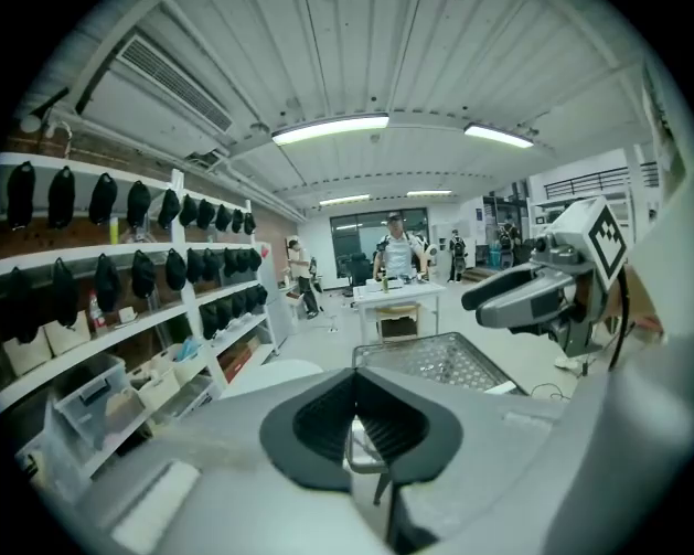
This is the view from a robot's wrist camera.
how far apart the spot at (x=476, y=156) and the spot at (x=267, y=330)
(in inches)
about 180.9 in
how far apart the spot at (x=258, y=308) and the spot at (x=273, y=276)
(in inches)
about 22.4 in
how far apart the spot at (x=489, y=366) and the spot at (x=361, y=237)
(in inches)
about 182.0 in
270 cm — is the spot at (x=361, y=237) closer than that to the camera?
no
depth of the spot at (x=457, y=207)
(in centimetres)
about 460.0 cm
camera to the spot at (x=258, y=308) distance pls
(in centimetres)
about 191.3 cm
